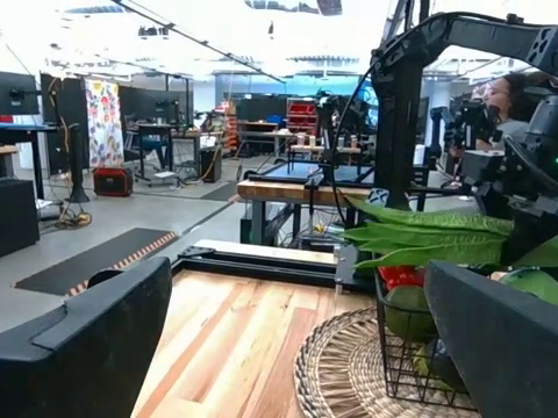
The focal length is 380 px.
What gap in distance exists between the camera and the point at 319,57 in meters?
5.296

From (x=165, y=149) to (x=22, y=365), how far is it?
5.937m

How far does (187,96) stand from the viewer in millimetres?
5530

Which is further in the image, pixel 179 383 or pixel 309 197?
pixel 309 197

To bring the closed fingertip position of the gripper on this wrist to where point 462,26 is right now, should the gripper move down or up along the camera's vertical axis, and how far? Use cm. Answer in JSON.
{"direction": "up", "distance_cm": 27.9}

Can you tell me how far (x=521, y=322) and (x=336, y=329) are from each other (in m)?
0.496

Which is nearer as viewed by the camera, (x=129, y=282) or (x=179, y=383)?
(x=129, y=282)

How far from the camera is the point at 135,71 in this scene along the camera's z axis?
555.6 centimetres

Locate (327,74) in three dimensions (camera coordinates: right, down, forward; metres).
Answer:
(0.683, -1.908, 5.368)

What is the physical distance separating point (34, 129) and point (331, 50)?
12.459ft

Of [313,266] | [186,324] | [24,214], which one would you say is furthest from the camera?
[24,214]

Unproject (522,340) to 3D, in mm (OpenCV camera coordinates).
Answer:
(47, 25, 72)

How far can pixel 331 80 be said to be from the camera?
5376mm

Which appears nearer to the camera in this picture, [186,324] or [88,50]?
[186,324]

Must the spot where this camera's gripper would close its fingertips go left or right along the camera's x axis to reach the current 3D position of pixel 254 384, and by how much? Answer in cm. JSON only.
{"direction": "left", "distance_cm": 3.7}

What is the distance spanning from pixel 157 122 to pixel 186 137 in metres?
0.498

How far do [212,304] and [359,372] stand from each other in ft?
0.862

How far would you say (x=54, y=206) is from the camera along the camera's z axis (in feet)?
12.224

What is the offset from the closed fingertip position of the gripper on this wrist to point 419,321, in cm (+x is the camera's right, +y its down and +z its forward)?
(14.6, 10.3, 30.5)

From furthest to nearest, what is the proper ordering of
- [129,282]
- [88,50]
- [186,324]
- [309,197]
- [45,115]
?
[88,50], [45,115], [309,197], [186,324], [129,282]

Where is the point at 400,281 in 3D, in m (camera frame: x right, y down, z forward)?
(0.147, 0.088, 0.457)

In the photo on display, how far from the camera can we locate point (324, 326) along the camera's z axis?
544mm

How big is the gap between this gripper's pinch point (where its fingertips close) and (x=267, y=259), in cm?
66.2

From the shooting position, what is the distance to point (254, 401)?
405 millimetres

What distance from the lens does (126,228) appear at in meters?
3.683

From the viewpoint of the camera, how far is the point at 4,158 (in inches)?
130.70

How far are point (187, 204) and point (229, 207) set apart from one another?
53.4 centimetres
